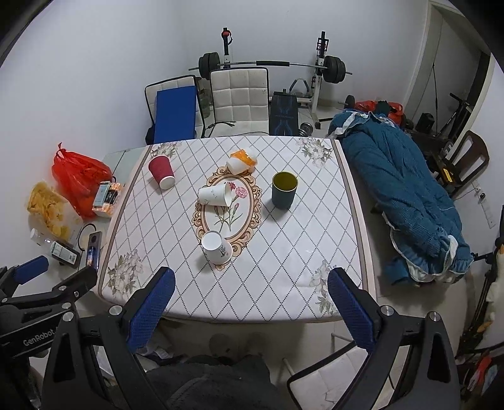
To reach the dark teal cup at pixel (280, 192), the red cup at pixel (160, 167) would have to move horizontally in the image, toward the right.
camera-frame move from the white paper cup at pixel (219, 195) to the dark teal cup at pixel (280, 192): 17.4 cm to the right, 0.4 cm up and 4.2 cm back
